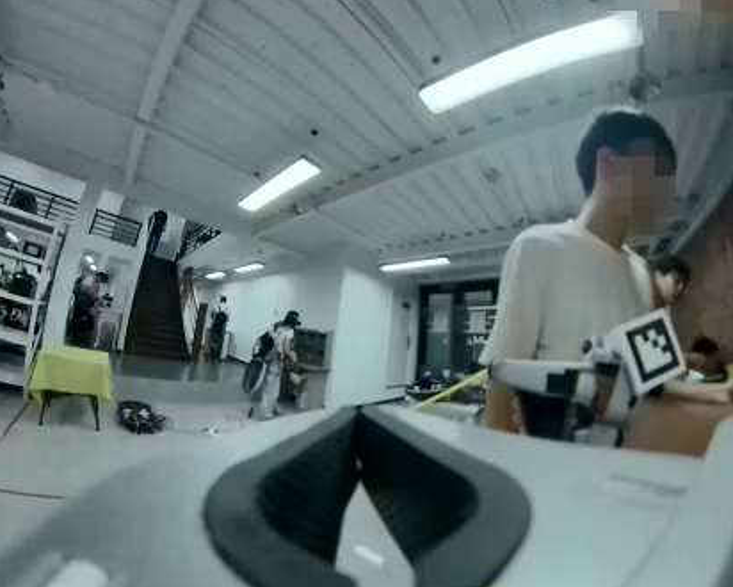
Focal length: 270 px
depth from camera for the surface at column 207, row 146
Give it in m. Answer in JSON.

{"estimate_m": 2.47}

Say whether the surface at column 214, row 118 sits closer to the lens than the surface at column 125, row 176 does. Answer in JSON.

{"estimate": true}

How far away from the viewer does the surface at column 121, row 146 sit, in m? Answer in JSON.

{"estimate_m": 2.24}

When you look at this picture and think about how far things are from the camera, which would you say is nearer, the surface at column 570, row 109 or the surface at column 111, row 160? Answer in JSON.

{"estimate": "surface at column 570, row 109"}

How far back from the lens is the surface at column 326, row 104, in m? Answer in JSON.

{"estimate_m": 2.03}

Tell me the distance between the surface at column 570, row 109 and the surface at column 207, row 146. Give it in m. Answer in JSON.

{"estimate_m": 3.66}

